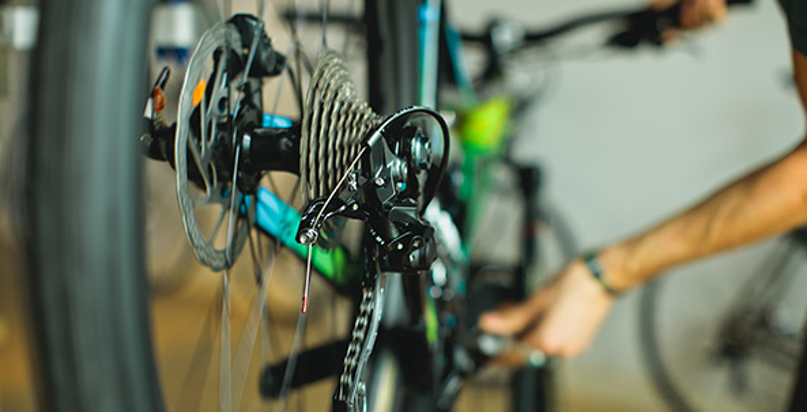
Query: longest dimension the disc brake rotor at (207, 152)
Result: Roughly 155 mm
